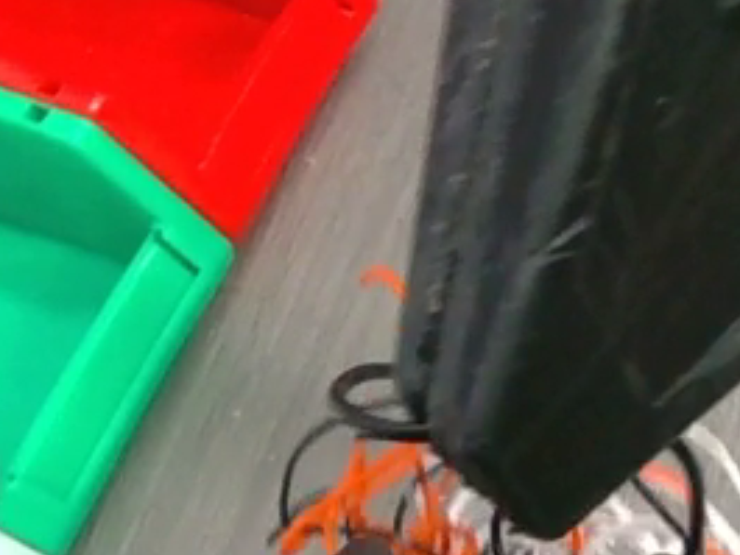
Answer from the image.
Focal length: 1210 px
nearest pick (pixel <93, 269>, pixel <548, 355>) - Pixel <548, 355>
d(the red bin near <280, 68>, the green bin near <113, 375>) - 0.13 m
viewer distance to the green bin near <113, 375> - 0.40 m
lens-to-red bin near <280, 68> distance - 0.45 m
Distance (pixel <93, 269>, pixel <699, 235>) - 0.40 m
